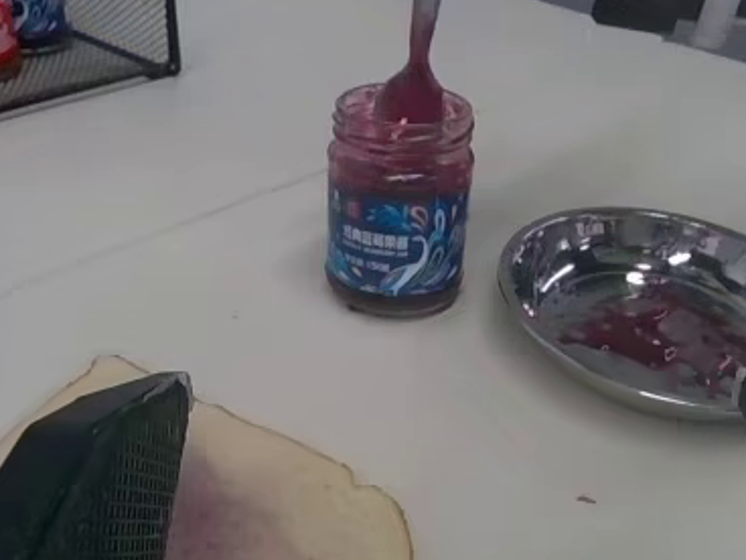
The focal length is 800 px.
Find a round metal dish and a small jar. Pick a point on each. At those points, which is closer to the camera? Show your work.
Round metal dish: at (655, 307), depth ≈ 34.1 cm
Small jar: at (398, 175), depth ≈ 29.3 cm
Compare the depths: 29.3 < 34.1
Closer: small jar
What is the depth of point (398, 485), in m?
0.26
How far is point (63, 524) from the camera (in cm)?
6.5
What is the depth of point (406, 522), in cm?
23.3
